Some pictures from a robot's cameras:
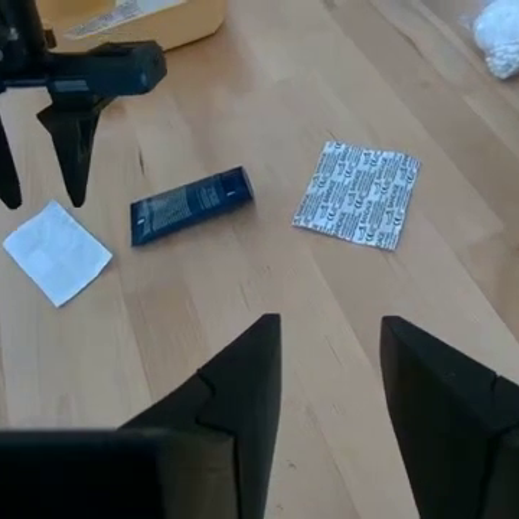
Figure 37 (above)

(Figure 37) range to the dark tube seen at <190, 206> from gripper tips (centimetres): 27.6
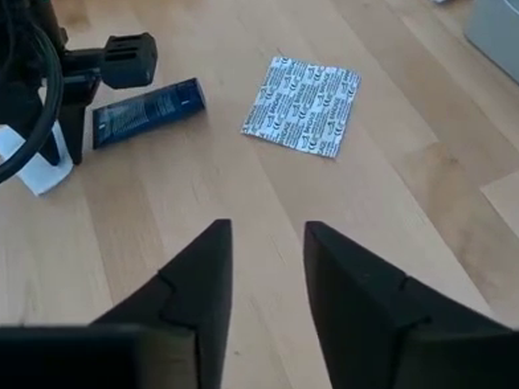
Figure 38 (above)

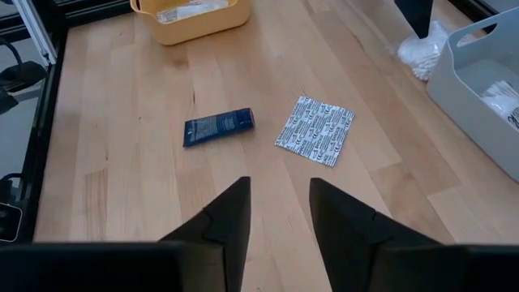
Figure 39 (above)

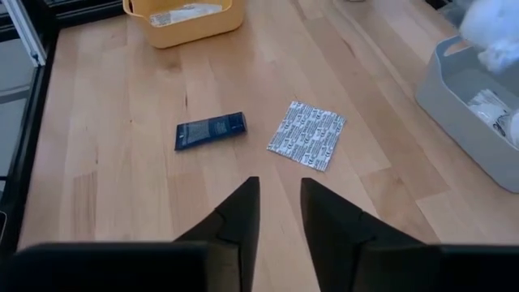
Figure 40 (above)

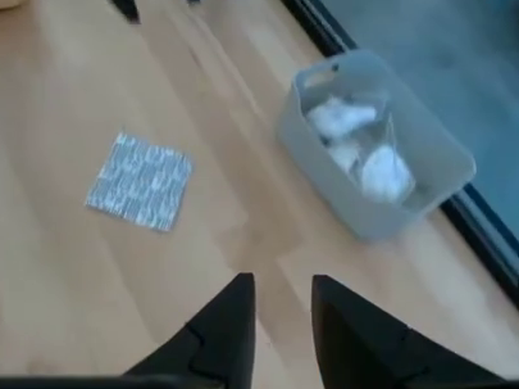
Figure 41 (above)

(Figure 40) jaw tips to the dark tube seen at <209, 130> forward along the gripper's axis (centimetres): 24.7
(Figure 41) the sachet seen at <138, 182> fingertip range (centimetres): 32.8
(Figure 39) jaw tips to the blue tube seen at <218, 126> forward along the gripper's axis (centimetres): 24.9
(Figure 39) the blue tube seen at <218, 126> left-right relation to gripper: left
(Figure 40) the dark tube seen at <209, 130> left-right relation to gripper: left
